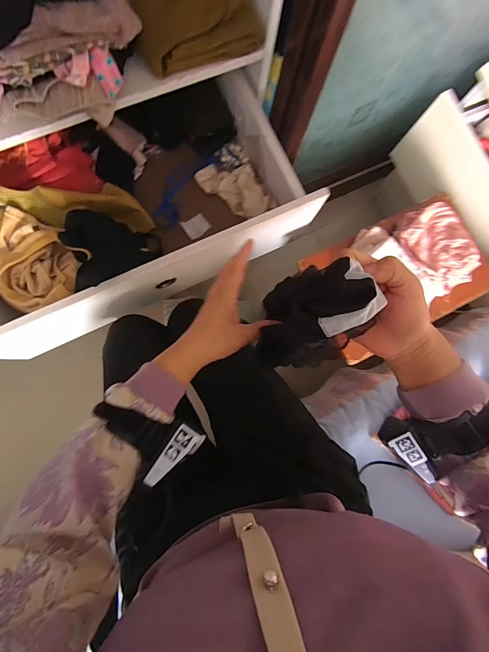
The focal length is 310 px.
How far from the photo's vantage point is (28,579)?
8.68 inches

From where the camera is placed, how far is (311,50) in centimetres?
45.1

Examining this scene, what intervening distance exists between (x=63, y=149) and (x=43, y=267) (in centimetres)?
22.0

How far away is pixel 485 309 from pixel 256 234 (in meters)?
0.530

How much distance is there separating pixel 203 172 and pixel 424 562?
69.9 centimetres

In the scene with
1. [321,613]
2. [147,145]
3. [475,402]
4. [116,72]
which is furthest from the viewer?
[147,145]

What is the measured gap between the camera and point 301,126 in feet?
1.886

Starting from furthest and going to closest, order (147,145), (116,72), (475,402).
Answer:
(147,145)
(116,72)
(475,402)

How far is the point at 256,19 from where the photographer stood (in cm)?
46.9

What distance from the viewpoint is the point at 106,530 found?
0.277 metres

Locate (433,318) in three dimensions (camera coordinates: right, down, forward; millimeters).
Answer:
(361, -14, 597)

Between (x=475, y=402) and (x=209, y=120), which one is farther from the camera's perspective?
(x=209, y=120)

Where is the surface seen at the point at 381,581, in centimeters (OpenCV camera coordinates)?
(8.4, 15.6, 19.1)

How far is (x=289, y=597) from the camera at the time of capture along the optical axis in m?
0.193

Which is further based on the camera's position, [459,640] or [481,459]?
[481,459]

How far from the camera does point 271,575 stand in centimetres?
20.1

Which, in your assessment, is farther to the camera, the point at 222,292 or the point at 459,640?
the point at 222,292

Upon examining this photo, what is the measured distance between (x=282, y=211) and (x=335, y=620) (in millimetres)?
509

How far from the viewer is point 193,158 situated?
2.199 feet

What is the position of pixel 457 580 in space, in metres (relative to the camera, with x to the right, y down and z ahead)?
(0.126, 0.151, 0.185)

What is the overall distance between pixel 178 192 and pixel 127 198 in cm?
11.3

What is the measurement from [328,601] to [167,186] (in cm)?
69.8

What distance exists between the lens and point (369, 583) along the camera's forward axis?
0.192m
